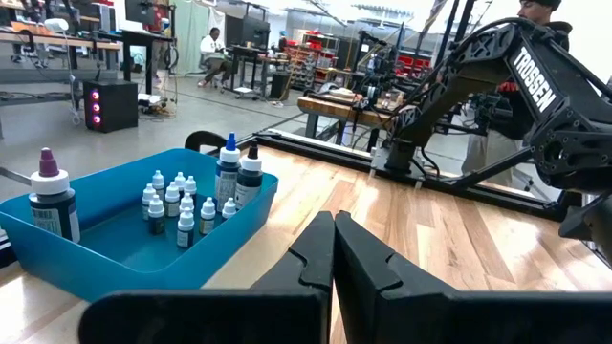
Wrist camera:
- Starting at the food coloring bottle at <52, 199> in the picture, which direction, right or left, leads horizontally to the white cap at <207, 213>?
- right
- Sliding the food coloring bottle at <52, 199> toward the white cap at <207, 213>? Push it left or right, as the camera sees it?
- right
